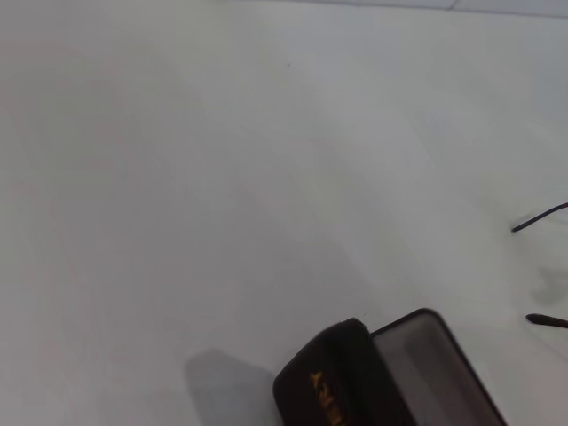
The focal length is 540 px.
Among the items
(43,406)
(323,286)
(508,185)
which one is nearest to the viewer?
(43,406)

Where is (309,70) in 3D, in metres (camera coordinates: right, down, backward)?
(0.023, -0.105, -0.392)

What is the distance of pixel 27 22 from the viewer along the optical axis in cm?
29.9

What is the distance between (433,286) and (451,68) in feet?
0.835

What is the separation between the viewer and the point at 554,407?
30.5cm

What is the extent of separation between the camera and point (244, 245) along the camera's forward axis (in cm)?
27.6

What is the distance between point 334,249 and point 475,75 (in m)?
0.294

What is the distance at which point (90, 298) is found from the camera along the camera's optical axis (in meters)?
0.225

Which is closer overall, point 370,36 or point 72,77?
point 72,77

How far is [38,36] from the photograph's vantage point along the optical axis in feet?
0.973

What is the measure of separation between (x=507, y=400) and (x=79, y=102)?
275mm

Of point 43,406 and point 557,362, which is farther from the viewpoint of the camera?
point 557,362

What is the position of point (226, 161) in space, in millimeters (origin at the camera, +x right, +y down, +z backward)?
(-29, -31, -304)

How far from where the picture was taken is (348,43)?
439 mm

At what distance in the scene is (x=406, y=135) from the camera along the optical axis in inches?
15.72

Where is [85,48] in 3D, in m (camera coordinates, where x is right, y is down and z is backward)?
(-0.108, -0.094, -0.307)

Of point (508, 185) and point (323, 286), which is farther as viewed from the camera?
point (508, 185)

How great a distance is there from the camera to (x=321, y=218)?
311mm

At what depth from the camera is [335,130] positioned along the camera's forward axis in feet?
1.196

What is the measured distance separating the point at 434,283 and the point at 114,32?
0.792ft

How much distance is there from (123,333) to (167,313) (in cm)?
2.1

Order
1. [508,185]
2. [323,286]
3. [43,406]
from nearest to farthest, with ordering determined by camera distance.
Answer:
[43,406], [323,286], [508,185]

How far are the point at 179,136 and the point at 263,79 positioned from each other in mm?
90
